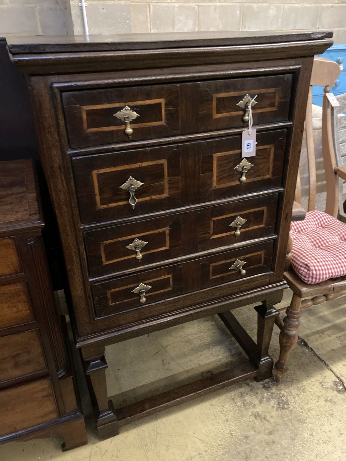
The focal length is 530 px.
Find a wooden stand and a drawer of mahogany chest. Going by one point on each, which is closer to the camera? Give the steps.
Wooden stand: pixel (192, 388), depth ≈ 217.8 cm
Drawer of mahogany chest: pixel (173, 109), depth ≈ 157.9 cm
Compare the depths: 157.9 < 217.8
Answer: drawer of mahogany chest
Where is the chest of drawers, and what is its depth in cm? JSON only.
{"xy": [169, 184], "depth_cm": 167.9}
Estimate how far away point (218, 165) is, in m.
1.716
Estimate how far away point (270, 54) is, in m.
1.605
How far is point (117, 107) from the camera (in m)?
1.516
